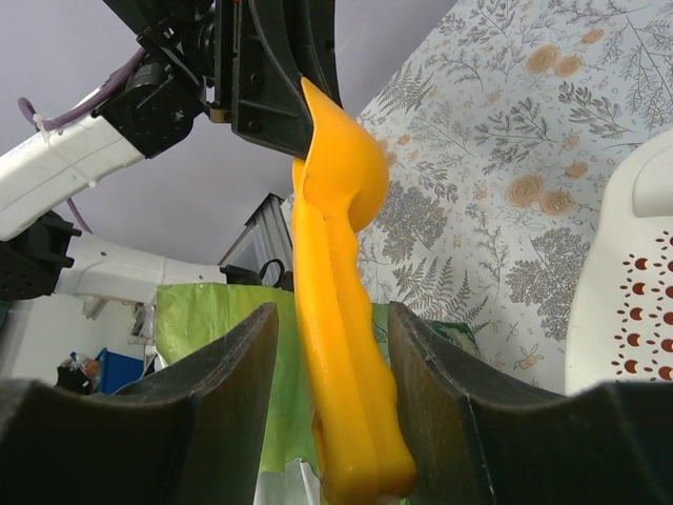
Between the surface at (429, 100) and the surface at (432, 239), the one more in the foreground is the surface at (432, 239).
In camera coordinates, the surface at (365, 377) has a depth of 11.1 cm.
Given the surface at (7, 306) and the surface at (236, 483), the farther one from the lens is the surface at (7, 306).
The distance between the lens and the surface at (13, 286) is 43.7 cm.
